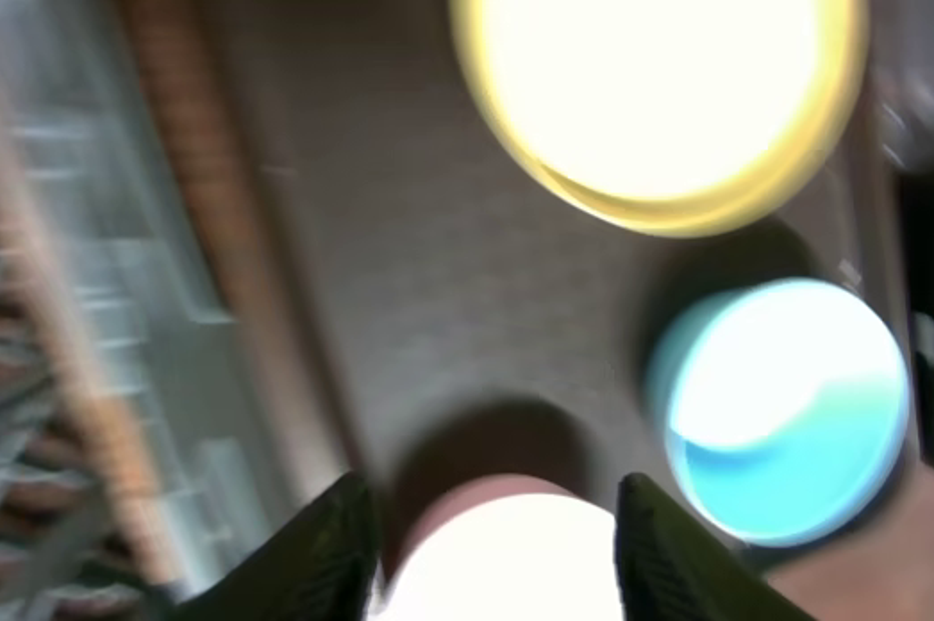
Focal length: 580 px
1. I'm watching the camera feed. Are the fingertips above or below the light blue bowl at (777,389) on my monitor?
below
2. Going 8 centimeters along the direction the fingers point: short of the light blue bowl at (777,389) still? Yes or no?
yes
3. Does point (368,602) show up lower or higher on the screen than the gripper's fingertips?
lower
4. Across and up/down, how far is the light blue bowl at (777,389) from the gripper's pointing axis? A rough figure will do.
right: 16 centimeters, down: 11 centimeters
